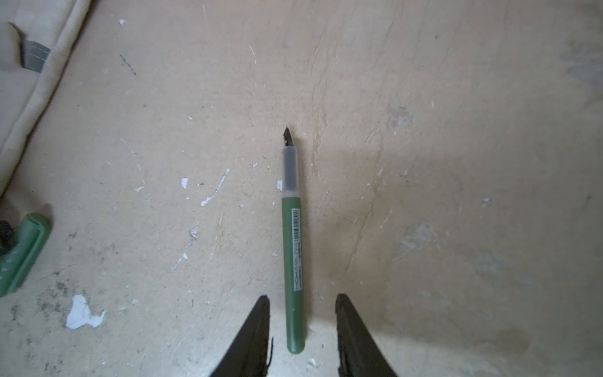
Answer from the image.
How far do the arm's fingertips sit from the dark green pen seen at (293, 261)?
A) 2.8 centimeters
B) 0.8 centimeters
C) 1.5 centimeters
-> A) 2.8 centimeters
